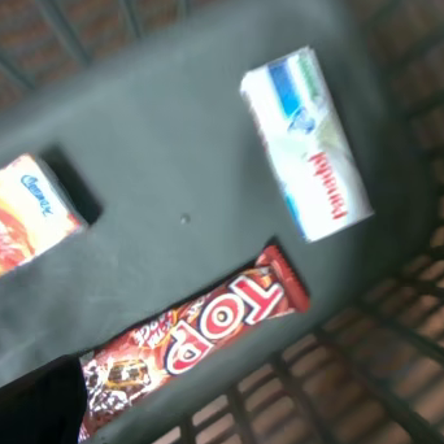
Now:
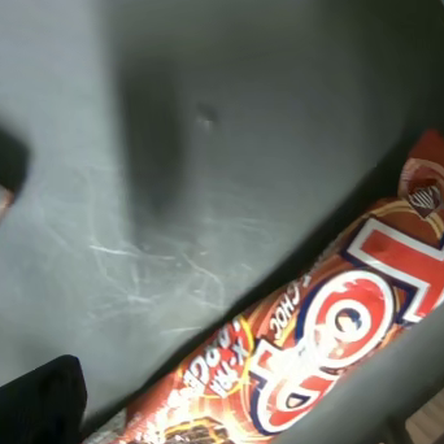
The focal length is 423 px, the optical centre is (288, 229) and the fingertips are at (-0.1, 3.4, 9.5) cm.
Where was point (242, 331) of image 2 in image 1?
[171, 315]
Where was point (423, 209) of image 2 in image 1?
[263, 274]
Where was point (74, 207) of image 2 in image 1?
[111, 240]
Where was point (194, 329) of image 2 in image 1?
[146, 315]
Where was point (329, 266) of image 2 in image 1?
[219, 291]
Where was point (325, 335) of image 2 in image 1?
[210, 321]
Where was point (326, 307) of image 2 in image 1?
[214, 308]
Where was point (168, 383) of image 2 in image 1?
[125, 337]
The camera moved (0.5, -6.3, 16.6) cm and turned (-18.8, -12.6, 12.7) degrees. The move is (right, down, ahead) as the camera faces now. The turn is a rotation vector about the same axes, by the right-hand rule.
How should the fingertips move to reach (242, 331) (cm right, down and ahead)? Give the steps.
Match in image 1: (171, 315)
Lens distortion: small
With the camera's turn undone = (171, 315) rotated by (18.8, 12.6, -12.7) degrees = (274, 187)
Shift in y = 187 - 331 = -144 px
Pixels from centre = 187 - 229 = -42 px
Depth = (focal length * move down - pixels from centre * move ahead) / shift = (423 * (-6.3) - (-42) * 16.6) / (-144) = (-2664.9 - (-697.2)) / (-144) = -1967.7 / (-144) = 13.7 cm
Right of the camera = (x - centre x) * depth / focal length = (242 - 288) * 13.7 / 423 = -1.5 cm
Down from the camera = (y - centre y) * depth / focal length = (331 - 229) * 13.7 / 423 = 3.3 cm
Offset = (right, down, depth) - fingertips = (-1.5, 3.3, 13.7) - (-0.1, 3.4, 9.5) = (-1.4, -0.1, 4.2) cm
If I closed now, would that point be between the fingertips? no
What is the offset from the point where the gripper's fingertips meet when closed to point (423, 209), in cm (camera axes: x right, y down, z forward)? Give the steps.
Match in image 1: (263, 274)
Lens distortion: small
With the camera's turn undone = (263, 274) rotated by (18.8, 12.6, -12.7) degrees = (352, 128)
Shift in y = 128 - 209 = -81 px
Pixels from centre = 128 - 229 = -101 px
Depth = (focal length * move down - pixels from centre * move ahead) / shift = (423 * (-6.3) - (-101) * 16.6) / (-81) = (-2664.9 - (-1676.6)) / (-81) = -988.3 / (-81) = 12.2 cm
Right of the camera = (x - centre x) * depth / focal length = (423 - 288) * 12.2 / 423 = 3.9 cm
Down from the camera = (y - centre y) * depth / focal length = (209 - 229) * 12.2 / 423 = -0.6 cm
Offset = (right, down, depth) - fingertips = (3.9, -0.6, 12.2) - (-0.1, 3.4, 9.5) = (4.0, -4.0, 2.7) cm
If I closed now, would that point be between the fingertips? no
